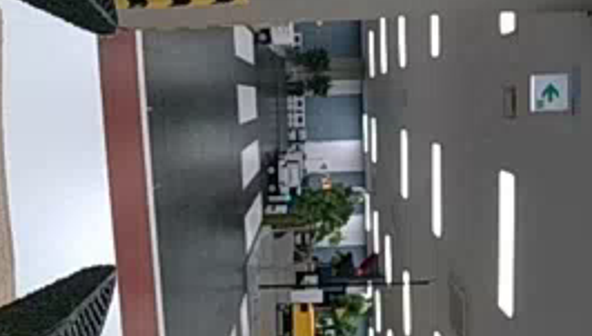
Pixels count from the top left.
[request] As seen in the photo, which lies farther from the camera: the point at (x=464, y=263) or the point at (x=348, y=268)? Tell me briefly.
[reply] It would be the point at (x=348, y=268).
[request] The point at (x=154, y=34) is less than 140 cm from camera, true? Reply YES or NO.
[reply] NO
[request] Which object lies further away from the lens, the point at (x=348, y=147) or the point at (x=450, y=72)? Tell me briefly.
[reply] The point at (x=348, y=147).
[request] Could you estimate how far the point at (x=96, y=214) is from the camera? Give it in cm. Tell me briefly.
[reply] Looks like 59 cm.
[request] Quick sanity check: the point at (x=245, y=152) more than 340 cm out from the camera? Reply YES or NO.
[reply] YES
[request] Measure the straight-line distance from the point at (x=464, y=263) to the point at (x=348, y=268). Give it in cm. Tell me briefly.
[reply] About 199 cm apart.
